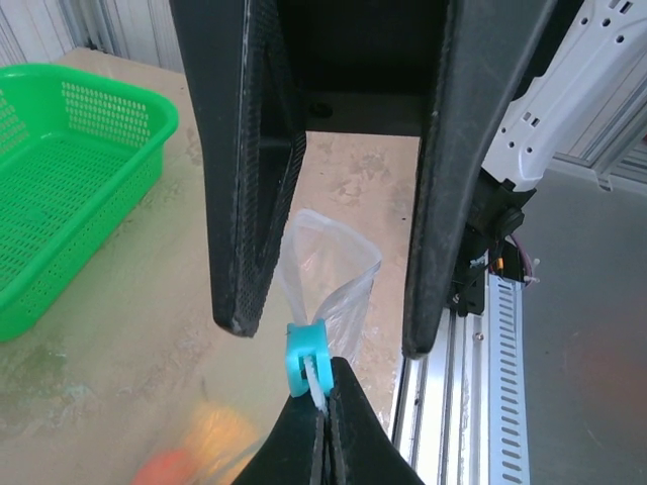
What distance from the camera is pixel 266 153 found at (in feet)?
0.359

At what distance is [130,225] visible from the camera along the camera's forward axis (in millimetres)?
507

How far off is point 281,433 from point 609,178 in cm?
84.3

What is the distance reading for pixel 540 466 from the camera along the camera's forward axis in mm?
386

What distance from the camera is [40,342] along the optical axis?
399 mm

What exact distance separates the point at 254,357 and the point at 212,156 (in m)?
0.372

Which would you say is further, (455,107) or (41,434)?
(41,434)

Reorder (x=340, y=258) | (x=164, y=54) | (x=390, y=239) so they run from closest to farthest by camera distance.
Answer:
(x=340, y=258) → (x=390, y=239) → (x=164, y=54)

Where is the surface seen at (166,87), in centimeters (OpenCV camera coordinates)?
(-28.0, -27.9, 71.5)

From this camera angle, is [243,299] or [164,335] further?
[164,335]

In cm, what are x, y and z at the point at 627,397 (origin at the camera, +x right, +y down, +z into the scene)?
(35.0, 17.9, 44.3)

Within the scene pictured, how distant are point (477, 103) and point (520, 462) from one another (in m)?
0.436

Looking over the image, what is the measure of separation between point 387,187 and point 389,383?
0.309 metres

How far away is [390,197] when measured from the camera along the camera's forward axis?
1.979 ft

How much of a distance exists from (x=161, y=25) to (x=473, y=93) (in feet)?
2.839

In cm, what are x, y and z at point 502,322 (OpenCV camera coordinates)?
(22.7, 10.3, 48.5)

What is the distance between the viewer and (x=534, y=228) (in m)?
0.599

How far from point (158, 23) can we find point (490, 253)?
73.9cm

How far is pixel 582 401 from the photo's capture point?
433 mm

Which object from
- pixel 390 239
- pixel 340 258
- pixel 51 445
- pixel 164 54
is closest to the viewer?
pixel 51 445

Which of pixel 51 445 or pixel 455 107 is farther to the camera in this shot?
pixel 51 445

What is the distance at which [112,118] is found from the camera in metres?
0.561

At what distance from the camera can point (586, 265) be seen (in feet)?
1.849
